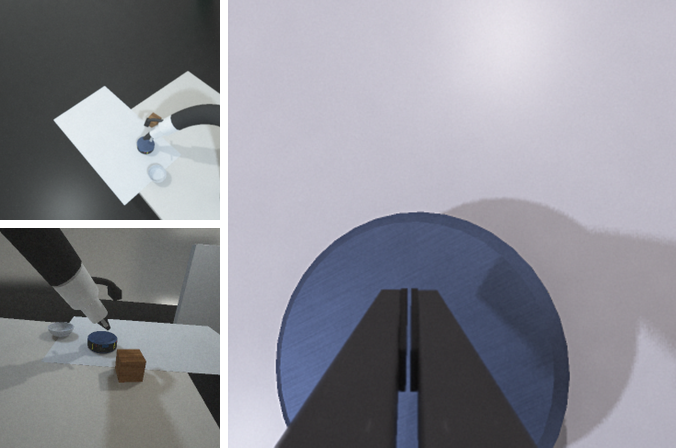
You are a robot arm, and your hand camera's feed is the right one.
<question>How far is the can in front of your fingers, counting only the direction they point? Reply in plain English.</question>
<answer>0.020 metres.</answer>
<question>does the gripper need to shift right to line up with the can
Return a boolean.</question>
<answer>True</answer>
